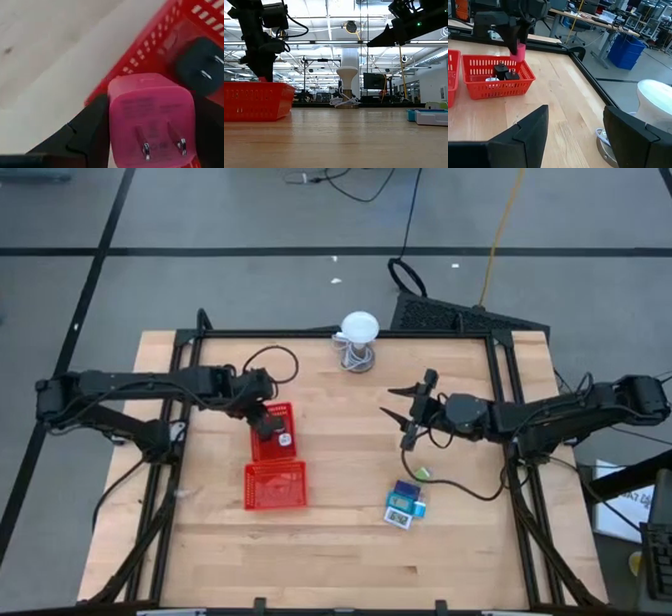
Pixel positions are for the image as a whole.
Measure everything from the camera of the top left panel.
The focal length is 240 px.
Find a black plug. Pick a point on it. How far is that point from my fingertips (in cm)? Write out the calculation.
Where the fingertips would meet: pixel (149, 102), depth ≈ 11.0 cm
Black plug: pixel (203, 65), depth ≈ 16.2 cm
Forward = object depth − fingertip depth = 16.2 − 11.0 = 5.2 cm
Right of the fingertips ≈ 4.2 cm
Down from the fingertips ≈ -1.5 cm
Straight-line distance = √(forward² + right² + down²) = √(5.2² + 4.2² + (-1.5)²) = 6.9 cm
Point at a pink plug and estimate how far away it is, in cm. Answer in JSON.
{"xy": [151, 121], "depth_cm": 8.8}
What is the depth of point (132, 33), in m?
0.197
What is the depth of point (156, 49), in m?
0.195
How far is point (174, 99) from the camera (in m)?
0.089
